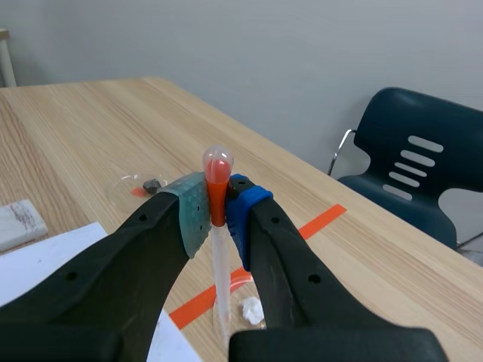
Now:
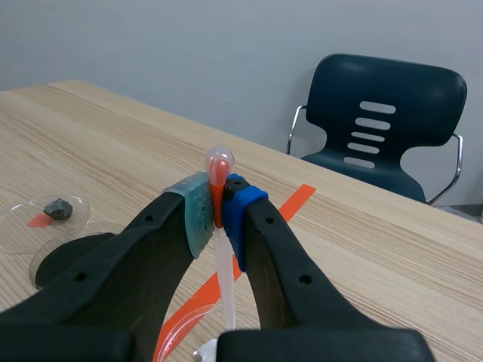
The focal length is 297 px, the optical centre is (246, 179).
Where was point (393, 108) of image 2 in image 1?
[441, 147]
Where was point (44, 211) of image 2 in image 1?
[143, 186]
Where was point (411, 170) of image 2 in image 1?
[449, 210]
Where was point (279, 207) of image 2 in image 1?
[313, 218]
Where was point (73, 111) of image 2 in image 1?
[160, 107]
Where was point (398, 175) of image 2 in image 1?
[433, 211]
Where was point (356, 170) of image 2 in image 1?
[393, 199]
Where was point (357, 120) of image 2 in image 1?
[402, 152]
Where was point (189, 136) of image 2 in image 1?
[249, 145]
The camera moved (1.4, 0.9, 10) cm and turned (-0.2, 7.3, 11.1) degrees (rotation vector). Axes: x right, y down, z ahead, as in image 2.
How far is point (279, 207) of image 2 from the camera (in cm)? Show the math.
Same point in image 1: (313, 218)
Lens distortion: small
Without the rotation = (313, 218) rotated by (0.2, -7.3, -11.1) degrees = (280, 206)
Disparity in x = 280 - 279 = 1 px, too small to triangulate
Depth by eye ≈ 36.7 cm
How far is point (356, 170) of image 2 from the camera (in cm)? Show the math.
Same point in image 1: (393, 199)
Lens distortion: small
Without the rotation = (393, 199) rotated by (0.2, -7.3, -11.1) degrees = (350, 173)
Disparity in x = 350 - 356 = -6 px, too small to triangulate
Depth by eye ≈ 102.9 cm
